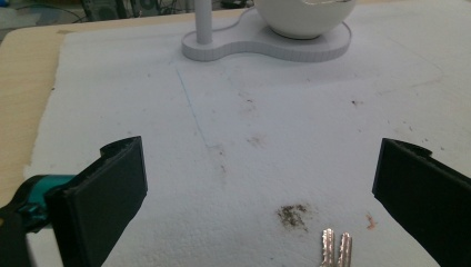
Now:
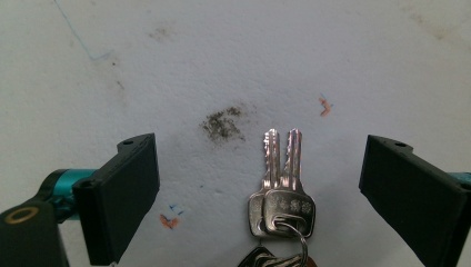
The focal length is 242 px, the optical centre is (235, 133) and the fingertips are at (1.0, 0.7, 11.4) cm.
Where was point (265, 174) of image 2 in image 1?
[322, 263]
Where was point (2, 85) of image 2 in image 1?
[147, 149]
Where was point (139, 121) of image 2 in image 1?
[232, 197]
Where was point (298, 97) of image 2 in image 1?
[350, 209]
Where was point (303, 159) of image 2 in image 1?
[353, 260]
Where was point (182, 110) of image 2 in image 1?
[264, 197]
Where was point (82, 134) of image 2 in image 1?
[192, 195]
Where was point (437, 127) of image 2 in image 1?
out of view
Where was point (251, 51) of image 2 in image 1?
[317, 168]
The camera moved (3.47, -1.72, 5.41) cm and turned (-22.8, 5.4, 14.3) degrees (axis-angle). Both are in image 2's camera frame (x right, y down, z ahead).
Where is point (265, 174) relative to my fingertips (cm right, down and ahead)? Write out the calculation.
Match in image 1: (322, 263)
Lens distortion: small
Without the rotation = (322, 263) rotated by (22.8, -5.4, -14.3) degrees = (304, 136)
Disparity in x = 304 - 265 = 39 px
Pixels from centre = 304 - 235 = 69 px
Depth = (focal length * move right - pixels from centre * move ahead) / disparity = (242 * 3.47 - 69 * 5.41) / 39 = (839.74 - 373.29) / 39 = 466.45 / 39 = 12.0 cm
Right of the camera = (x - centre x) * depth / focal length = (265 - 235) * 12.0 / 242 = 1.5 cm
Down from the camera = (y - centre y) * depth / focal length = (174 - 133) * 12.0 / 242 = 2.0 cm
From the fingertips = (right, down, depth) - fingertips = (1.5, 2.0, 12.0) - (1.0, 0.7, 11.4) = (0.5, 1.3, 0.6) cm
Between the fingers? maybe
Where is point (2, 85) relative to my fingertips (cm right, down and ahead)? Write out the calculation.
Match in image 1: (147, 149)
Lens distortion: small
Without the rotation = (147, 149) rotated by (22.8, -5.4, -14.3) degrees = (111, 76)
Disparity in x = 111 - 2 = 109 px
Pixels from centre = 111 - 235 = -124 px
Depth = (focal length * move right - pixels from centre * move ahead) / disparity = (242 * 3.47 - (-124) * 5.41) / 109 = (839.74 - (-670.84)) / 109 = 1510.58 / 109 = 13.9 cm
Right of the camera = (x - centre x) * depth / focal length = (2 - 235) * 13.9 / 242 = -13.4 cm
Down from the camera = (y - centre y) * depth / focal length = (85 - 133) * 13.9 / 242 = -2.8 cm
From the fingertips = (right, down, depth) - fingertips = (-13.4, -2.8, 13.9) - (1.0, 0.7, 11.4) = (-14.4, -3.5, 2.5) cm
Between the fingers? no
